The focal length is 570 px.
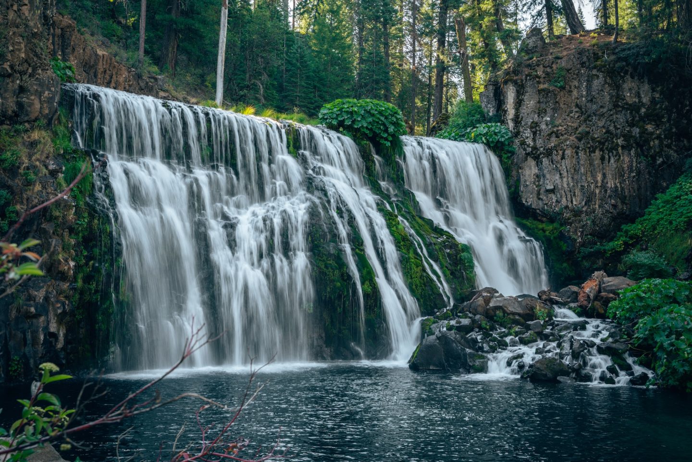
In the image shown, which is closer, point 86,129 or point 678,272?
point 86,129

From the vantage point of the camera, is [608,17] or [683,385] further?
[608,17]

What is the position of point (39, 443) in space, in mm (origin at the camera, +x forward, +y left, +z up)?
(2217, 1193, -826)

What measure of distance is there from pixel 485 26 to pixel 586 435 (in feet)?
86.6

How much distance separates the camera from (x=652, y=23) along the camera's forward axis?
71.7ft

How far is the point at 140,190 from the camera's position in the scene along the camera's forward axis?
1460 cm

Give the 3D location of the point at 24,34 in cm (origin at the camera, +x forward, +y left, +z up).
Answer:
(1279, 723, 440)

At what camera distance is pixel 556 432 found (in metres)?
7.99

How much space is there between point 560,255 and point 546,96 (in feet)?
22.0

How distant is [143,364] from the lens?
12.7m

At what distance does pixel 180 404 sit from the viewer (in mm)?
9391

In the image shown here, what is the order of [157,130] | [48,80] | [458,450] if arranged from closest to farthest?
[458,450] < [48,80] < [157,130]

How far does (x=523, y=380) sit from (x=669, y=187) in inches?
582

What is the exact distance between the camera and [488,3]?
101ft

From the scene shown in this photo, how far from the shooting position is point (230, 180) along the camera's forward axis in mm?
17016

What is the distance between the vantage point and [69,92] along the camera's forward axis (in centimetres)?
1488

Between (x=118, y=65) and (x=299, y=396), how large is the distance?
61.4 feet

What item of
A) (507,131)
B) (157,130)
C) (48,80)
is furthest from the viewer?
(507,131)

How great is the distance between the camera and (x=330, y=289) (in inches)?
611

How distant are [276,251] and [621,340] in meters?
8.87

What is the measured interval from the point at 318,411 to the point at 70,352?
19.4 feet

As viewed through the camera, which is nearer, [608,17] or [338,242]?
[338,242]

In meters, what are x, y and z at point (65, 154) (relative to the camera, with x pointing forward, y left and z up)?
(13.05, 6.43, 1.75)
